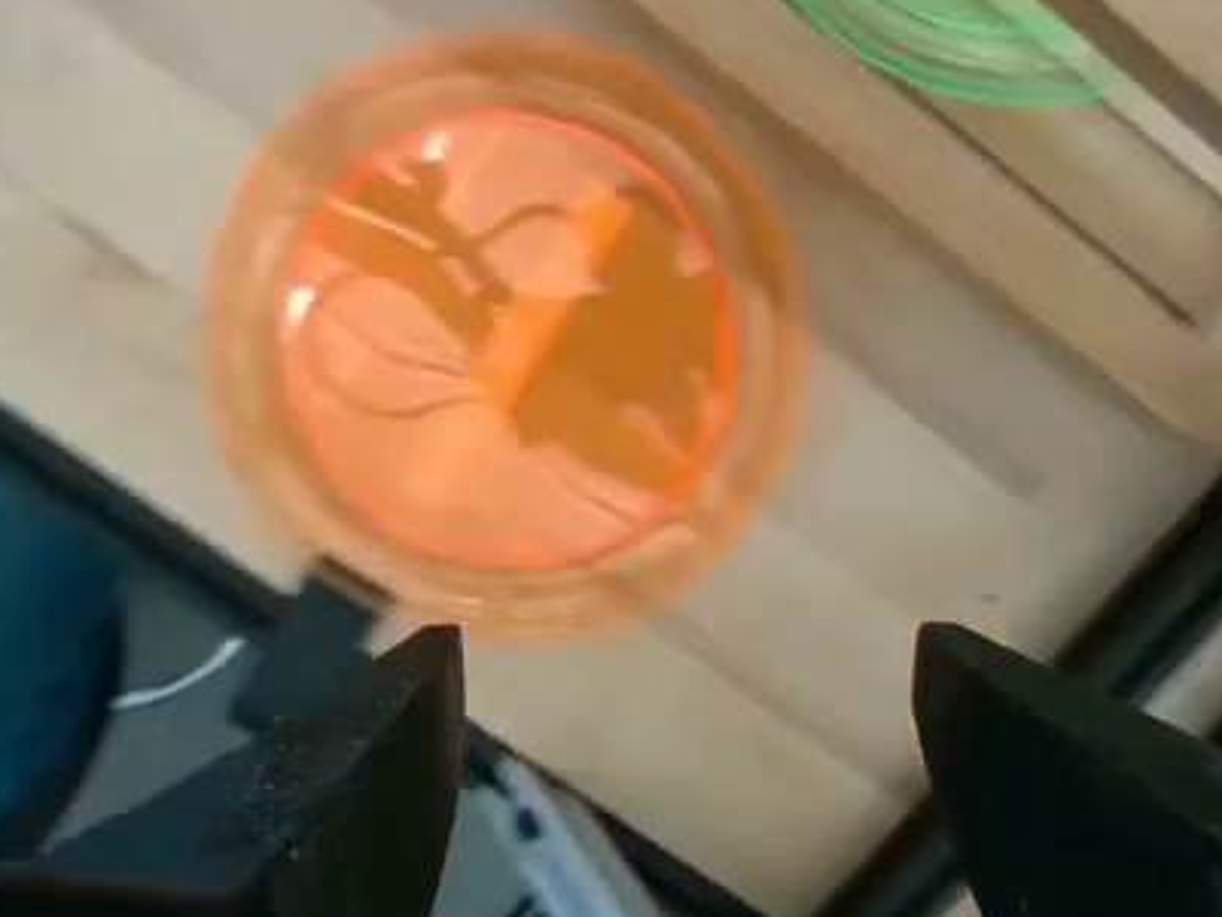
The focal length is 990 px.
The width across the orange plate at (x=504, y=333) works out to 6.1 inches.
